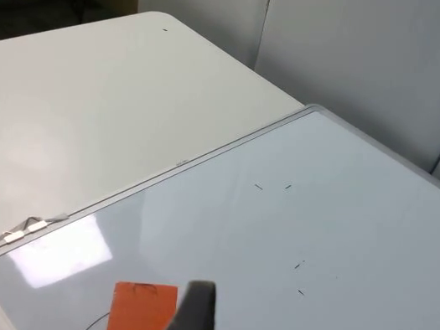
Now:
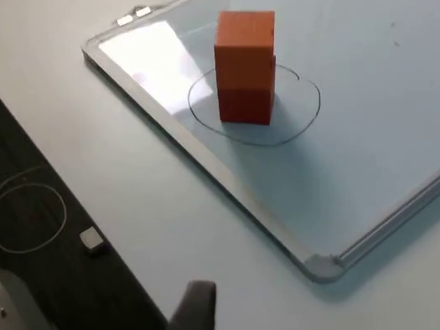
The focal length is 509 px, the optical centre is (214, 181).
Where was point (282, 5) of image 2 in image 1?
[189, 230]
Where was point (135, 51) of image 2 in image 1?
[20, 279]
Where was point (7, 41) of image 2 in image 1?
out of view
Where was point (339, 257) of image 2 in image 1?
out of view
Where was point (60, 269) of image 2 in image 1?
out of view
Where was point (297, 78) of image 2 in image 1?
hidden
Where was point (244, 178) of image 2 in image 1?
out of view
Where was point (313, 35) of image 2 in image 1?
[218, 272]
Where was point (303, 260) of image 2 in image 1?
out of view
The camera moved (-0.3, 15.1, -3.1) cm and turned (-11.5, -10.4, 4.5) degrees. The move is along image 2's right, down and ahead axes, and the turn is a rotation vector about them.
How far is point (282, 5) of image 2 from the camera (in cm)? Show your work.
Same point in image 1: (189, 230)
Lens distortion: small
With the camera's turn undone = (189, 230) rotated by (11.5, 10.4, -4.5) degrees = (282, 125)
Disparity in y = 125 − 5 = 120 px
Pixels from centre = 125 − 181 = -56 px
Depth = (focal length × move down − pixels from centre × move ahead) ÷ disparity = (509 × 15.1 − (-56) × (-3.1)) ÷ 120 = (7685.9 − 173.6) ÷ 120 = 7512.3 ÷ 120 = 62.6 cm
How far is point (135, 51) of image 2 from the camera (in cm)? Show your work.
Same point in image 1: (20, 279)
Lens distortion: small
With the camera's turn undone = (20, 279) rotated by (11.5, 10.4, -4.5) degrees = (127, 184)
Disparity in y = 184 − 51 = 133 px
Pixels from centre = 184 − 181 = 3 px
Depth = (focal length × move down − pixels from centre × move ahead) ÷ disparity = (509 × 15.1 − 3 × (-3.1)) ÷ 133 = (7685.9 − (-9.3)) ÷ 133 = 7695.2 ÷ 133 = 57.9 cm
